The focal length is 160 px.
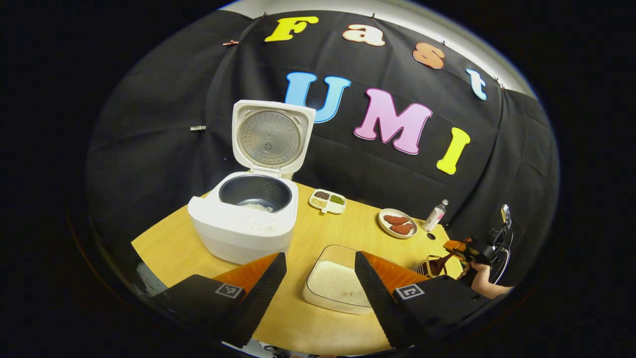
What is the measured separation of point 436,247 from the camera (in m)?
0.52

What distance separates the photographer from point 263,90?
2.341ft

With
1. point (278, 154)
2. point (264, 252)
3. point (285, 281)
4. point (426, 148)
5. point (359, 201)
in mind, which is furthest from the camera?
point (359, 201)

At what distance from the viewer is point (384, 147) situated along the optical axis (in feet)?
2.38

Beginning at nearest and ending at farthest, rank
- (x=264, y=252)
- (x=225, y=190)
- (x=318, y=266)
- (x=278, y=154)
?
1. (x=264, y=252)
2. (x=318, y=266)
3. (x=225, y=190)
4. (x=278, y=154)

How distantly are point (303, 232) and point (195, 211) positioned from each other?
1.155ft

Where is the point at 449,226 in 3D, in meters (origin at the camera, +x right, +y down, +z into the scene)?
(0.944, 0.359, 0.797)

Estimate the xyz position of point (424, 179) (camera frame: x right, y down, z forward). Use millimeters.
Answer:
(590, -15, 735)

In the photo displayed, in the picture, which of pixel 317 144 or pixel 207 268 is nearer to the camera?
pixel 207 268

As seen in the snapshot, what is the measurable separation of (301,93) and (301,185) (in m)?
0.55

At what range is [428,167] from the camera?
70.3 cm

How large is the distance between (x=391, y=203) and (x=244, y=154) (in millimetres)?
798

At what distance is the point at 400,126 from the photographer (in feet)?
2.15

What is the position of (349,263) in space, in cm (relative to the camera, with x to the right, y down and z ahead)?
(8.6, 25.4, 38.0)

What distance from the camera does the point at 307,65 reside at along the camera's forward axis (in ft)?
1.99

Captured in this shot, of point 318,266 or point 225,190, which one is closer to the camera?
point 318,266

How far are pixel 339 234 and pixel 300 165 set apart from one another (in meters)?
0.30

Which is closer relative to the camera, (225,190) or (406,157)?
(225,190)

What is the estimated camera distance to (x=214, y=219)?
23.7cm

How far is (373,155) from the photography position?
756 millimetres

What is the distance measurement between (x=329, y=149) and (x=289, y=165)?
35.4cm

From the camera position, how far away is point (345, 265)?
1.236 ft

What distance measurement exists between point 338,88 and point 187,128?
34.21 inches
